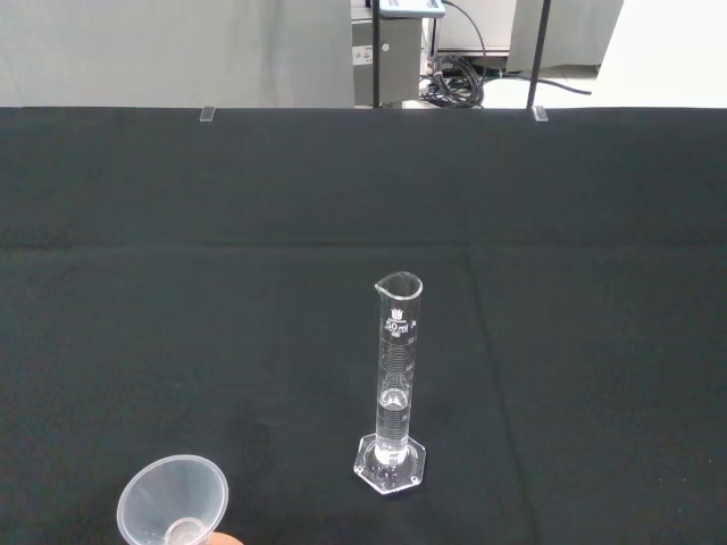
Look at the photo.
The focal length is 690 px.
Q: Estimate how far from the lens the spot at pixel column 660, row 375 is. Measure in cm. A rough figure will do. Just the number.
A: 67
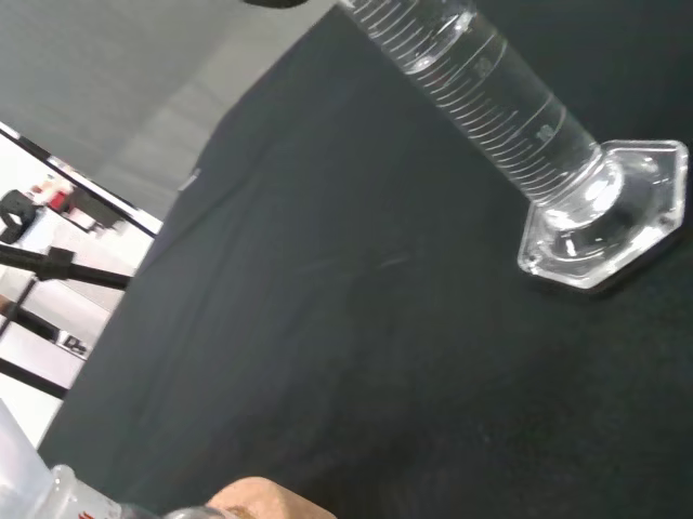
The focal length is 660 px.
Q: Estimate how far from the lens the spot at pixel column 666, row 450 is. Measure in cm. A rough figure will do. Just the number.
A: 16
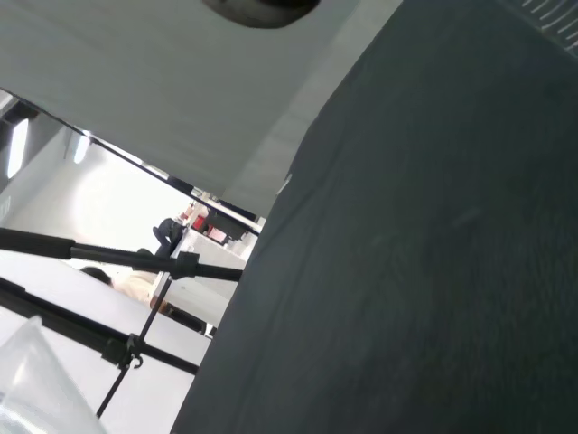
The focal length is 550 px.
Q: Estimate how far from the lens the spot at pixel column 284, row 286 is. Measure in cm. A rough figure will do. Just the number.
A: 51
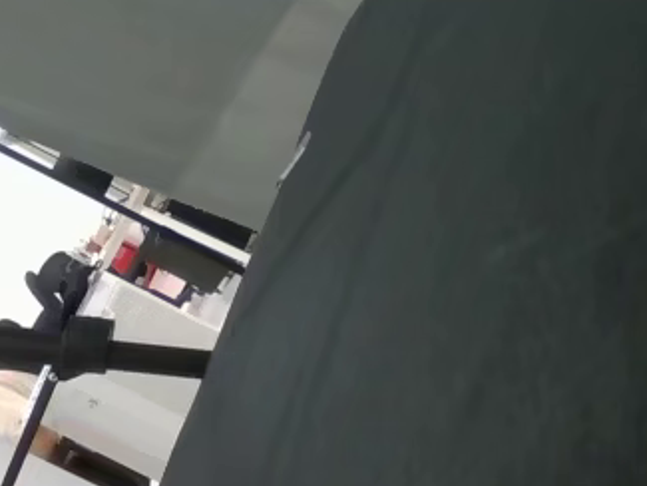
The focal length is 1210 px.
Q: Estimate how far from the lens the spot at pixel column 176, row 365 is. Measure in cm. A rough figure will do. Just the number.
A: 79
